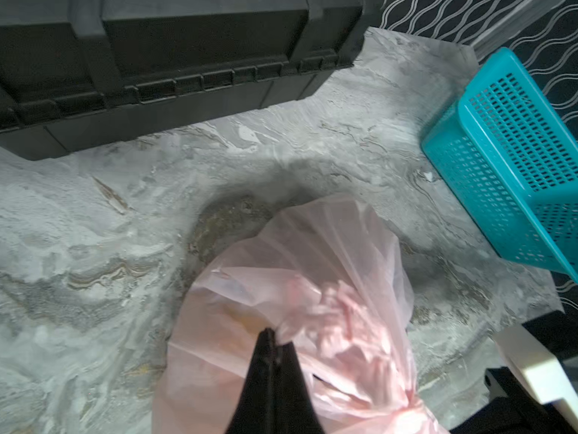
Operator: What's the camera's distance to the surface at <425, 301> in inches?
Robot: approx. 17 inches
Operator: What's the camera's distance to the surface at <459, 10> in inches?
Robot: approx. 22 inches
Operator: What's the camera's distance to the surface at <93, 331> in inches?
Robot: approx. 10 inches
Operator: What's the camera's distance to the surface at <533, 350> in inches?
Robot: approx. 8 inches
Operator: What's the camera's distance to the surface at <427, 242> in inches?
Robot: approx. 18 inches
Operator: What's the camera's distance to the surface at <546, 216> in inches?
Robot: approx. 22 inches
